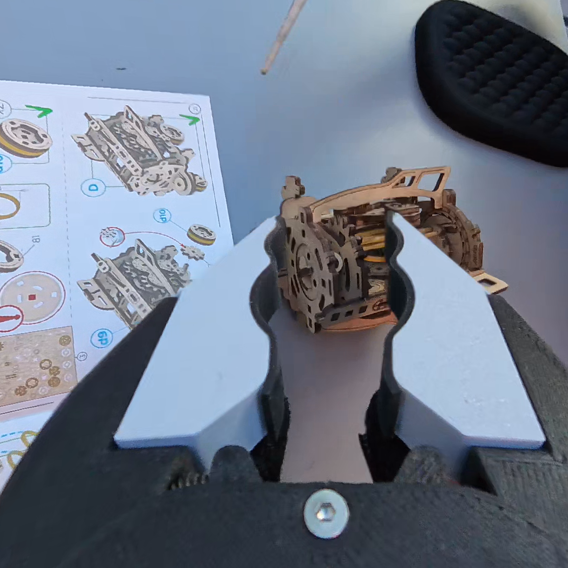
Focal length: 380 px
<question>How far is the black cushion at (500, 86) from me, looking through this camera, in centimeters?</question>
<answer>26.4cm.</answer>
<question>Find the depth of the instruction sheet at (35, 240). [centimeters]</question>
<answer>18.0cm.</answer>
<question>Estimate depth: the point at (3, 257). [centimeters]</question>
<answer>17.6cm.</answer>
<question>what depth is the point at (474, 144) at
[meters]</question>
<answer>0.269m.</answer>
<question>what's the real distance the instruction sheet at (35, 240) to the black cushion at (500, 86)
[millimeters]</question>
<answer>322mm.</answer>
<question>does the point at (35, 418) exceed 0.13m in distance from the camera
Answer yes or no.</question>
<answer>Yes.</answer>
